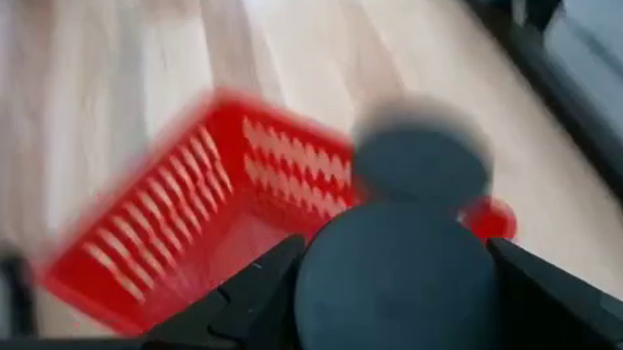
how far away is point (158, 41) from the camera in this shot
Round it.
=> approx. 33 centimetres
Can you tell me whether the black round roll at (401, 274) or point (583, 110) is closer to the camera?
=> the black round roll at (401, 274)
Does point (529, 19) or point (117, 120) sit farther from the camera?
=> point (529, 19)
point (352, 246) further from lens than point (216, 147)
=> no
What depth would a depth sensor at the camera report for point (508, 171)? Round it.
=> approx. 26 centimetres
